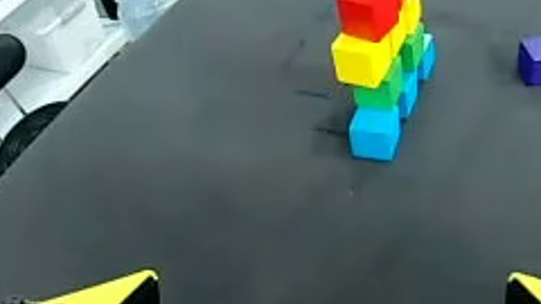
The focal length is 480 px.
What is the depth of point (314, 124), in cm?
39.6
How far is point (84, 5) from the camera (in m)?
1.604
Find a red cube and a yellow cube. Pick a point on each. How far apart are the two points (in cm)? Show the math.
Red cube: at (366, 5), depth ≈ 30.1 cm
Yellow cube: at (361, 61), depth ≈ 31.5 cm
Gap in the image plane ≈ 3.5 cm
Depth gap = 31.5 - 30.1 = 1.4 cm
Distance = √(gap in the image plane² + depth gap²) = √(3.5² + 1.4²) = 3.8 cm
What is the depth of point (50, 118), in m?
1.116
